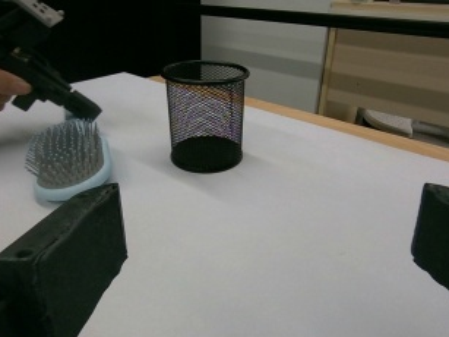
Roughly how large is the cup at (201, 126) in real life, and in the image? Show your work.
Actual span ≈ 12.2 cm
Edges: (197, 171), (207, 61)
Span in the image = √((207 - 197)² + (171 - 61)²) = 110 px
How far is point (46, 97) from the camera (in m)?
0.363
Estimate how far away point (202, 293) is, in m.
0.205
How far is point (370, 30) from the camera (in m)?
1.021
